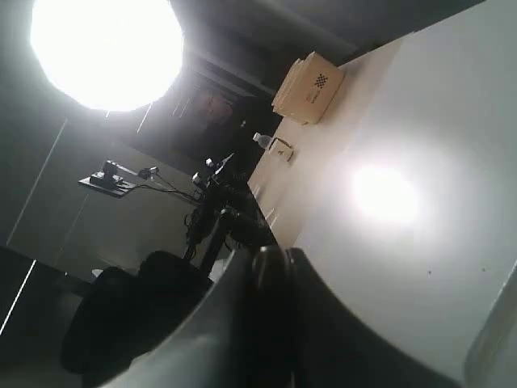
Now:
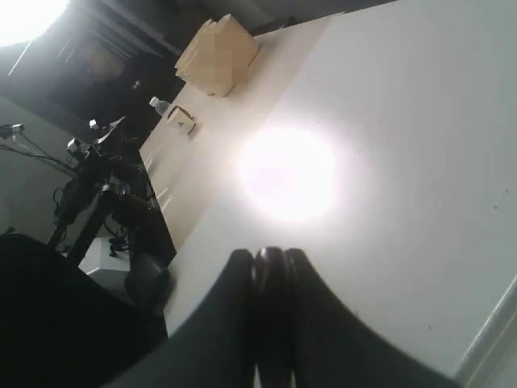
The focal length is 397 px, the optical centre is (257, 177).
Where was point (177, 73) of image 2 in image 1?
[274, 110]
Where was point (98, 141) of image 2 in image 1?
[215, 173]
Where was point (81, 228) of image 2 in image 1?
[207, 246]
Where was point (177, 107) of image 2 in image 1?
[276, 139]
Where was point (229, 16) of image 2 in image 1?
[314, 53]
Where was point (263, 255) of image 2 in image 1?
on the gripper
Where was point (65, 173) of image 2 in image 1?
[191, 203]
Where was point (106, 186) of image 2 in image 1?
[223, 210]
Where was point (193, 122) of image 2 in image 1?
[291, 149]
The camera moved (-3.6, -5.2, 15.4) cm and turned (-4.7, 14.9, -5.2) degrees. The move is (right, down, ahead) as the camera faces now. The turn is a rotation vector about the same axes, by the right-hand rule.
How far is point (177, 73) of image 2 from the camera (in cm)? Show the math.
Match in image 1: (274, 110)
Lens distortion: small
With the camera's turn undone = (274, 110) rotated by (4.7, -14.9, 5.2) degrees = (177, 71)
Disparity in y = 71 - 73 = -2 px, too small to triangulate
Depth by eye ≈ 165.4 cm
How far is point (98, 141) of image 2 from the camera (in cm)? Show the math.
Match in image 1: (215, 173)
Lens distortion: small
With the camera's turn undone = (215, 173) rotated by (4.7, -14.9, 5.2) degrees = (107, 130)
Disparity in y = 130 - 141 = -11 px
Pixels from centre = 130 - 177 = -47 px
Depth = (focal length · move down - pixels from centre · move ahead) / disparity = (397 · (-5.2) - (-47) · 15.4) / (-11) = (-2064.4 - (-723.8)) / (-11) = -1340.6 / (-11) = 121.9 cm
